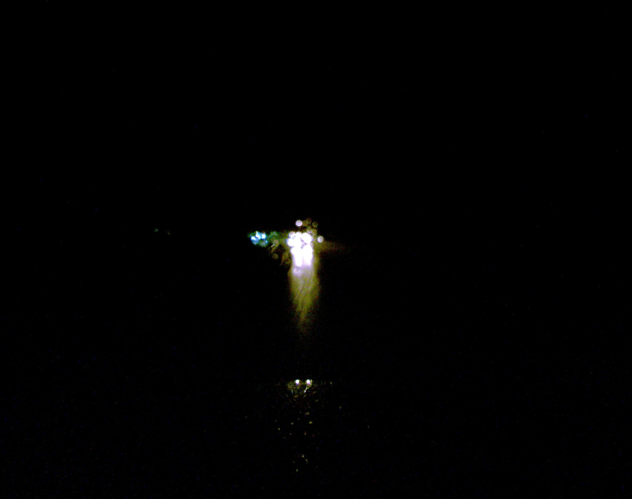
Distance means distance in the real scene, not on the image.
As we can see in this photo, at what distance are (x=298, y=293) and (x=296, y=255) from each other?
41.9ft

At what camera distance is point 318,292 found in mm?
7973

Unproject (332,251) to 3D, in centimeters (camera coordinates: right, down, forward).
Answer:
(125, 14, 2203)

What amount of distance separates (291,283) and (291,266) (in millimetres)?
4407

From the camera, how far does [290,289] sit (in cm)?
859

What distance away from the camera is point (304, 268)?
13.1 metres

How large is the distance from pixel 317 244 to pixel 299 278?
73.5ft

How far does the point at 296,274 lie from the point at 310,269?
4.29 feet

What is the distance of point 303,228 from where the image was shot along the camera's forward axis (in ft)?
185

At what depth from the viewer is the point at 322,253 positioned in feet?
68.2

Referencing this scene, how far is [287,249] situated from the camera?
26.8m

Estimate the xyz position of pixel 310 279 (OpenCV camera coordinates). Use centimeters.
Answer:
(-19, 104, 1014)

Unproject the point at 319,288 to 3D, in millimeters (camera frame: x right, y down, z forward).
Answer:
(100, 1126, 8406)

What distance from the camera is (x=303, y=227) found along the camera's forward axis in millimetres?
57536

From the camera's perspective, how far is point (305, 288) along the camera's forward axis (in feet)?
27.9

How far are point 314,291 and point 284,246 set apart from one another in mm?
25347

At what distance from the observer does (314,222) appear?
5186cm

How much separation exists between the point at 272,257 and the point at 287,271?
16.2 ft
